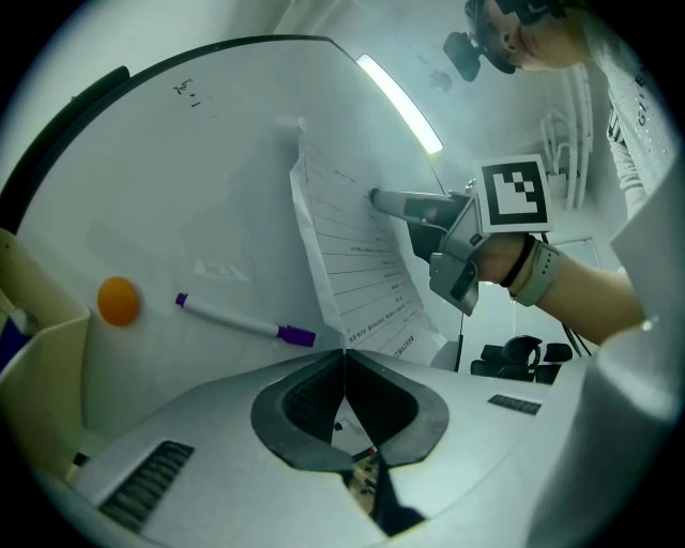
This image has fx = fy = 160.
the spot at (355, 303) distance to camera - 6 inches.
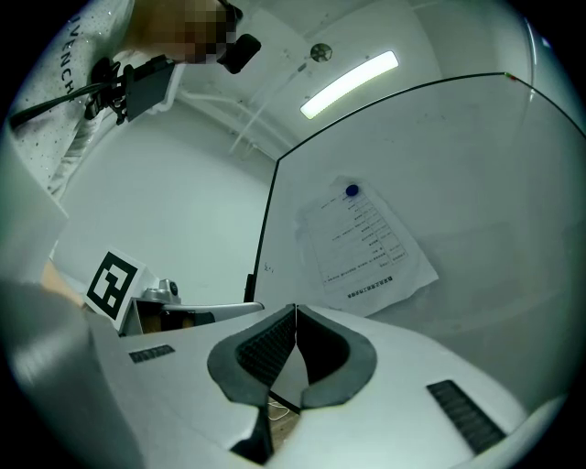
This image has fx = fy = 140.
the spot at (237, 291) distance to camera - 65 inches.
